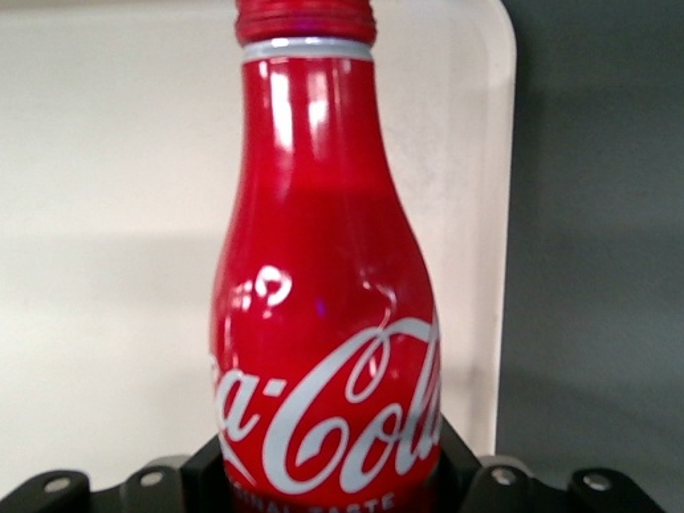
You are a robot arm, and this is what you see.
Tell me the distance from the camera to the tray at pixel (85,196). No need to be exact. Say it as you would aloud. -> Ten inches.
What's the length of the vector from the bottle at pixel (324,316) to the tray at pixel (85,196)? No need to be exact. Say it as you would aloud. -> Eight inches.
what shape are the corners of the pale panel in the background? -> The one visible corner, at the top right, is rounded.
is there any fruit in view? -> No, there's no fruit in view.
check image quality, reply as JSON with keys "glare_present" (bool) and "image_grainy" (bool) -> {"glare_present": true, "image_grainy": true}
